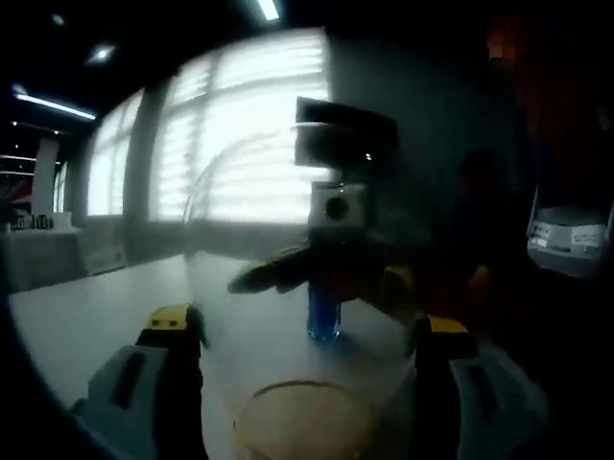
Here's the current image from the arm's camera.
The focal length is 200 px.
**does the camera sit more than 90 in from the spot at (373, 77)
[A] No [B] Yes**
[A] No

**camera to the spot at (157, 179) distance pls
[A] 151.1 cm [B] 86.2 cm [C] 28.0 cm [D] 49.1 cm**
[A] 151.1 cm

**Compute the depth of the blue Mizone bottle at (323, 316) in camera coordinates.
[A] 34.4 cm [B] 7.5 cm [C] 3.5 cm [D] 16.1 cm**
[A] 34.4 cm

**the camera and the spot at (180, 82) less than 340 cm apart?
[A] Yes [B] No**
[A] Yes

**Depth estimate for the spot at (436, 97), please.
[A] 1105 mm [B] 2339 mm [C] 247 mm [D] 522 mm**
[A] 1105 mm

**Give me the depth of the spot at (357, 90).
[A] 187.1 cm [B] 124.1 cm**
[B] 124.1 cm

